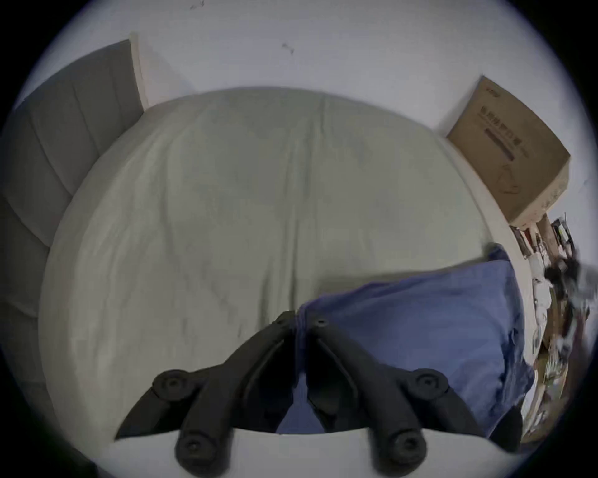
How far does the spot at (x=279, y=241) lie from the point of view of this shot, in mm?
190

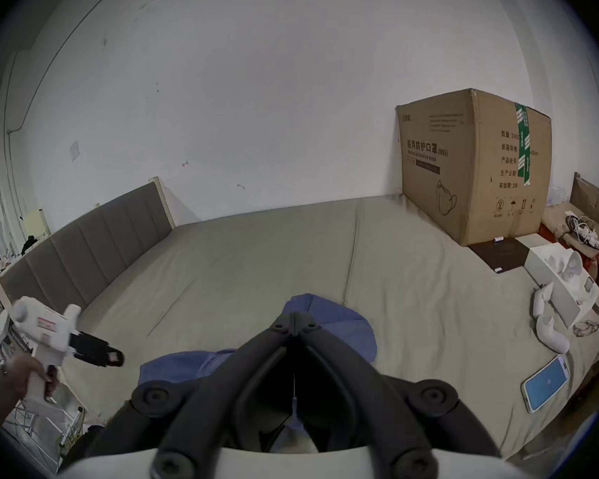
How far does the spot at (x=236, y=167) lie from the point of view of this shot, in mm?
1050

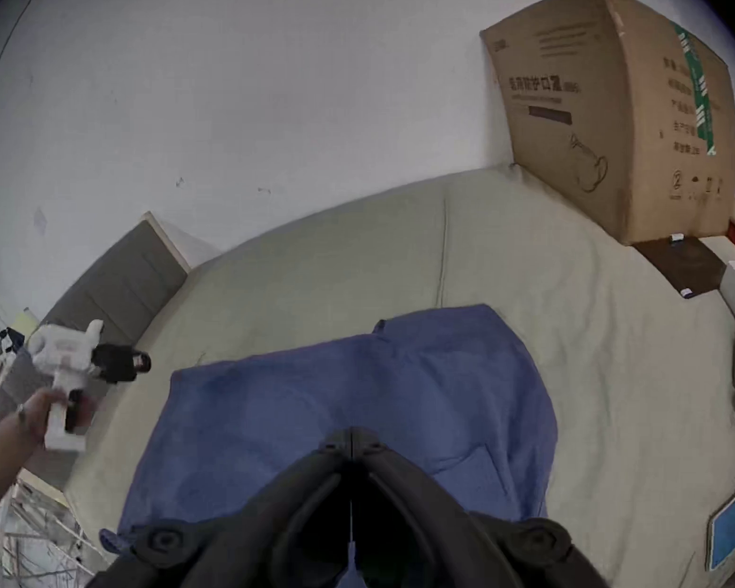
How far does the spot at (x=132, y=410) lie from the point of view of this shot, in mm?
449

